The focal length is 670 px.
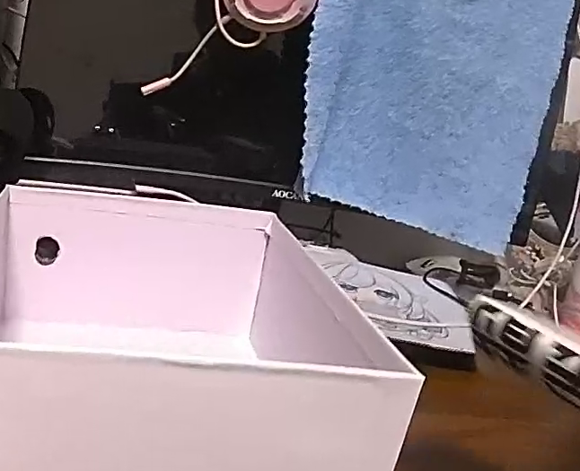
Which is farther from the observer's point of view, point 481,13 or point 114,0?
point 481,13

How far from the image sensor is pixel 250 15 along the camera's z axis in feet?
2.003

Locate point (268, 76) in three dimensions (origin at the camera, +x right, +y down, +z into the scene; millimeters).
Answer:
(-21, -160, 659)

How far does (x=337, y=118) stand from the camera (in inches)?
26.93

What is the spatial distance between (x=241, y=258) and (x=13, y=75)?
1.059ft

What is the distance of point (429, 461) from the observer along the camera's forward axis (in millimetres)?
416

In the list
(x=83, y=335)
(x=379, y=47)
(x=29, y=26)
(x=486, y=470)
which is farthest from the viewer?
(x=379, y=47)

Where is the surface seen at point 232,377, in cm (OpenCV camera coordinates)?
(-2.1, 5.1, 23.8)

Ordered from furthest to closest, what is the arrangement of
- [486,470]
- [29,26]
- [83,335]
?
[29,26] > [83,335] > [486,470]

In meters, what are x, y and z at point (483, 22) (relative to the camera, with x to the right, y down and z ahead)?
(0.207, -0.242, 0.693)

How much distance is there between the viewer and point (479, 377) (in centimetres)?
57.9

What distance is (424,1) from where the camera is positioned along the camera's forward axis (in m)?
0.664

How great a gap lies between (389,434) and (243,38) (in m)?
0.474

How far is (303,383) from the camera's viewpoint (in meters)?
0.246

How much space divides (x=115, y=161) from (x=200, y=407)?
0.462 m

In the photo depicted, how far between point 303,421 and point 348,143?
478mm

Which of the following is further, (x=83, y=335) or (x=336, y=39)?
(x=336, y=39)

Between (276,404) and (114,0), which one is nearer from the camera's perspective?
(276,404)

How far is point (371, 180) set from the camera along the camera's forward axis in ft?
2.339

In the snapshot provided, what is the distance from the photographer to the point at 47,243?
479 millimetres

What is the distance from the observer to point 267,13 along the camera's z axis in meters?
0.608

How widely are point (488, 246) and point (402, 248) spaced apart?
0.102 m

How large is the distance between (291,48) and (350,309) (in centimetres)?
38.9
